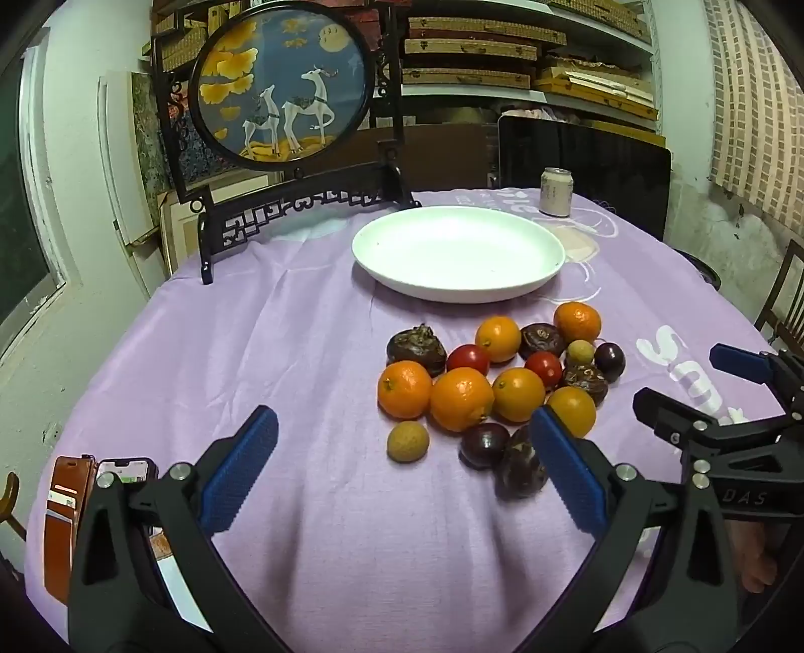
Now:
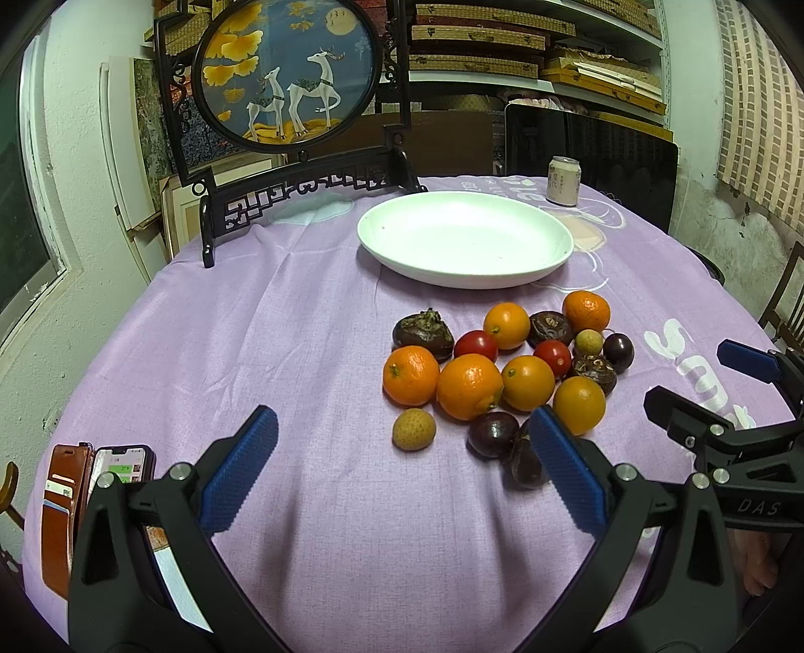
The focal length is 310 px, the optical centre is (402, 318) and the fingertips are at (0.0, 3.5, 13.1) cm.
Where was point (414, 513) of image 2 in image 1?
[409, 521]
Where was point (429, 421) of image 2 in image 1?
[422, 433]
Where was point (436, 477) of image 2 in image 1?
[430, 487]
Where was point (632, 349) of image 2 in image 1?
[623, 357]
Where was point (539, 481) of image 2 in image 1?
[531, 489]
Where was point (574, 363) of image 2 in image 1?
[564, 373]
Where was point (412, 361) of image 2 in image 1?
[405, 375]
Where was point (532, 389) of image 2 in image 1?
[523, 399]
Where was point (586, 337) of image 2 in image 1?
[577, 348]
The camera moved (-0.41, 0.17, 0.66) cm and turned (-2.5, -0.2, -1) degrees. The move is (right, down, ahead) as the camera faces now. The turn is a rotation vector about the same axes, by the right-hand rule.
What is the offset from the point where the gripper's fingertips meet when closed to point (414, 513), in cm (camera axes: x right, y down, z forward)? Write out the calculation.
Same point in image 1: (409, 521)
Lens distortion: too large to triangulate
Depth by eye ≈ 14.4 cm
Right of the camera ≈ 0.7 cm
Down from the camera ≈ 10.6 cm
From the fingertips = (right, down, depth) - fingertips = (0.7, 10.6, 14.4) - (0.0, 3.5, 13.1) = (0.7, 7.1, 1.3) cm
Would the fingertips close on that exact spot? no
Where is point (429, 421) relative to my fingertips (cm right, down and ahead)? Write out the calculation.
Same point in image 1: (422, 433)
Lens distortion: small
With the camera's turn undone = (422, 433) rotated by (2.5, 0.2, 1) degrees = (421, 418)
Disparity in x = 421 - 429 = -8 px, too small to triangulate
Depth by eye ≈ 17.2 cm
Right of the camera ≈ 1.6 cm
Down from the camera ≈ 6.0 cm
From the fingertips = (right, down, depth) - fingertips = (1.6, 6.0, 17.2) - (0.0, 3.5, 13.1) = (1.6, 2.5, 4.1) cm
Would the fingertips close on that exact spot? no
